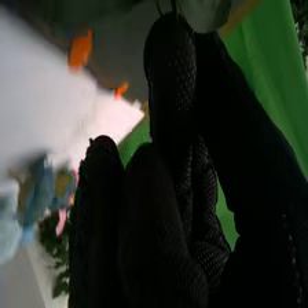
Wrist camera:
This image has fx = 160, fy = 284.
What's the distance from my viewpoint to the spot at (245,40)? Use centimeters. The depth is 122.6 centimeters.
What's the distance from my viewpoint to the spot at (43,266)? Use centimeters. The depth is 229.3 centimeters.
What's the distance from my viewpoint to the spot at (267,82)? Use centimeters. The depth is 117.6 centimeters.
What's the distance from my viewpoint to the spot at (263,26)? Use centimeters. The depth is 114.9 centimeters.
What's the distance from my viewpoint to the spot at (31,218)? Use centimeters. The depth is 14.5 centimeters.
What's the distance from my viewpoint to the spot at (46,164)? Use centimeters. The depth is 15.5 centimeters.
